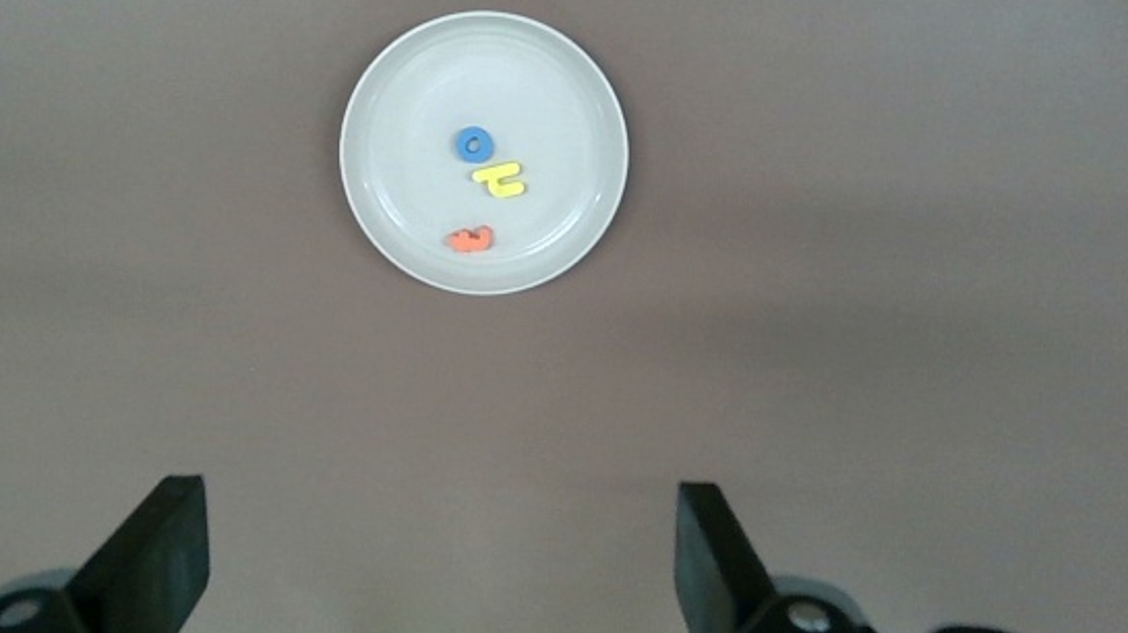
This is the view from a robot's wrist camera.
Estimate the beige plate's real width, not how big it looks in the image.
20.2 cm
